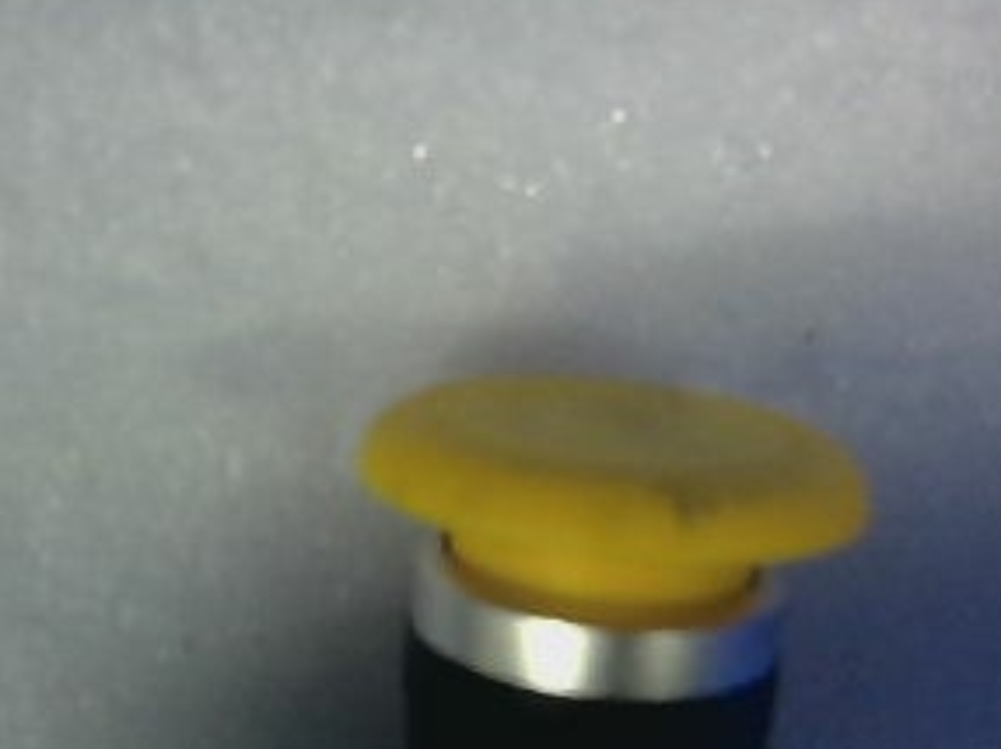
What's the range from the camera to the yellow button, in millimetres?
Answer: 114
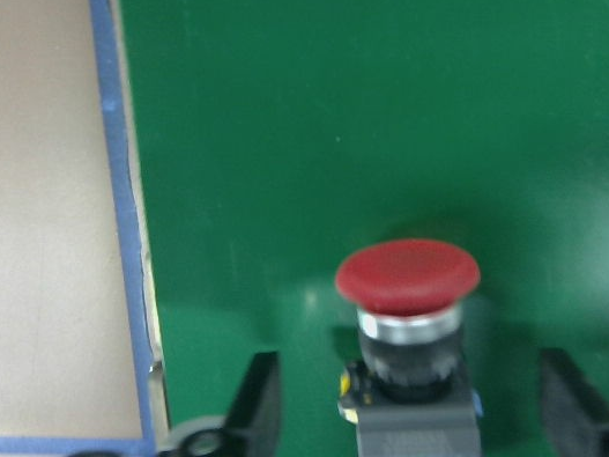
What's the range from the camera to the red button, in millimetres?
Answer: 142
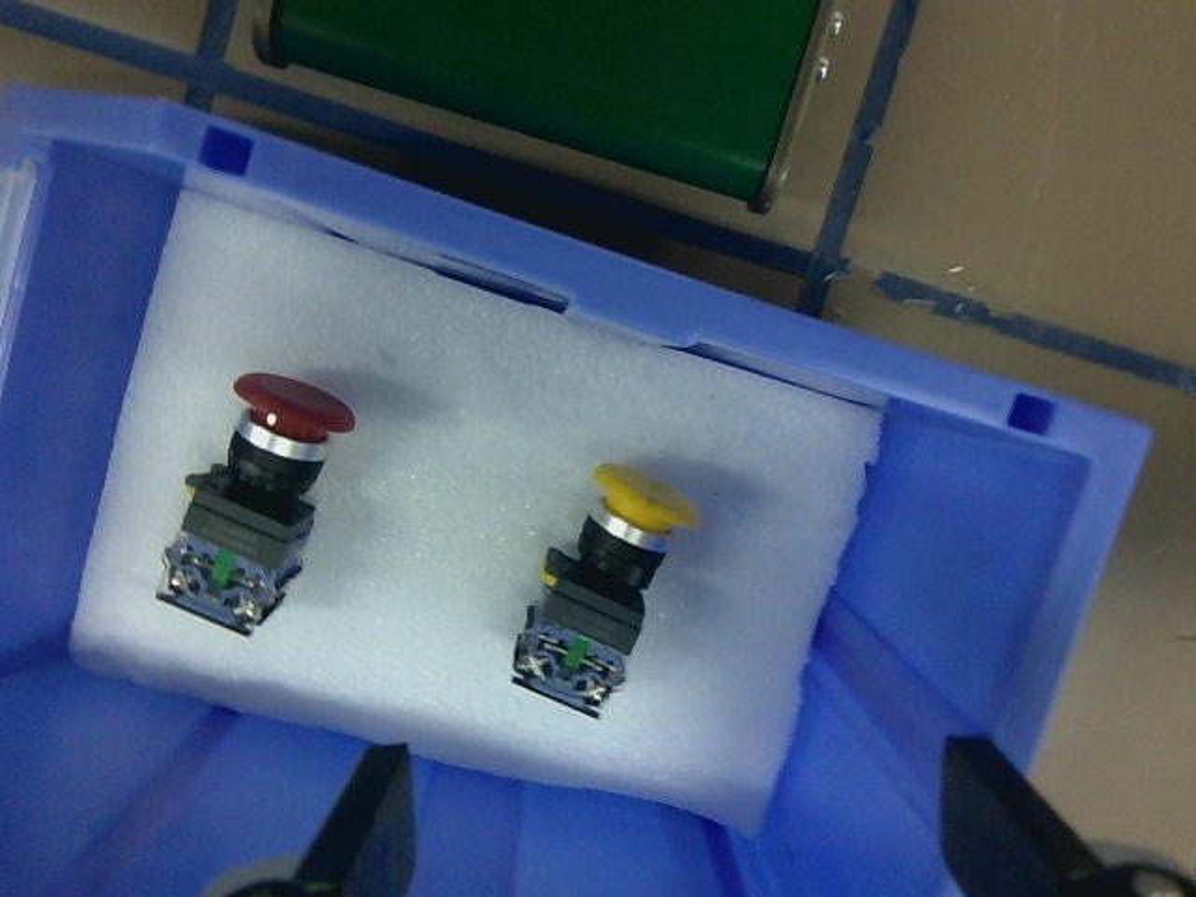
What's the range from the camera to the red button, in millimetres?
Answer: 272
